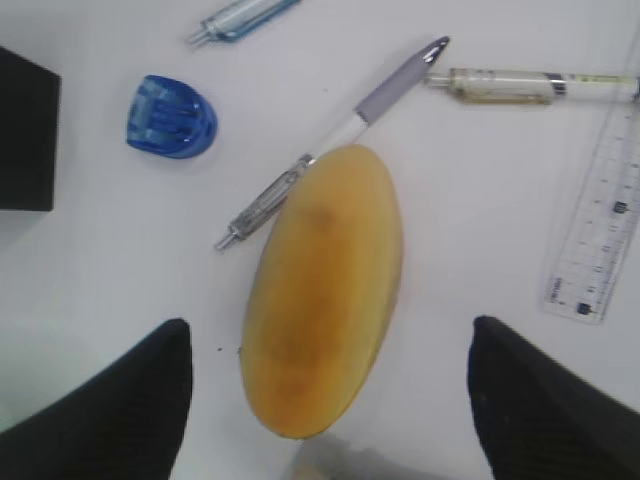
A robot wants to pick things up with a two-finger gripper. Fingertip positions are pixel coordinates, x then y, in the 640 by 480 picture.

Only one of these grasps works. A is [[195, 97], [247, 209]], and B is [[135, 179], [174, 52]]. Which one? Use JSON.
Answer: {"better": "B", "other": "finger_hits_object"}

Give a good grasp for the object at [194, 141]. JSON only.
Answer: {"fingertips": [[150, 179], [203, 70]]}

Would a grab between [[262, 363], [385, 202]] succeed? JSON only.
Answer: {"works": false, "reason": "too_narrow"}

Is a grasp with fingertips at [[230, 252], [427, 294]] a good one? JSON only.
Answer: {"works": true}

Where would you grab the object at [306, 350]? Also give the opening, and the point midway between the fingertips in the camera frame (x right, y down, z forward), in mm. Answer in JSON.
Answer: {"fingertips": [[236, 264], [412, 308]], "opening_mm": 78, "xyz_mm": [1, 27, 212]}

